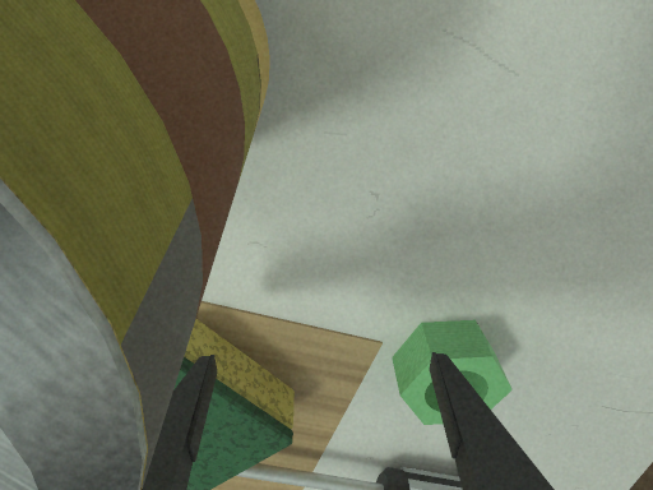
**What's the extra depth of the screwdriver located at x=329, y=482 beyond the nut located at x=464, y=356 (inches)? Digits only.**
2.0

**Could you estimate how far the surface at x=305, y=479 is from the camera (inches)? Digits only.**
8.4

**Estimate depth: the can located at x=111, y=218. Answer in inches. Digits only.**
1.1

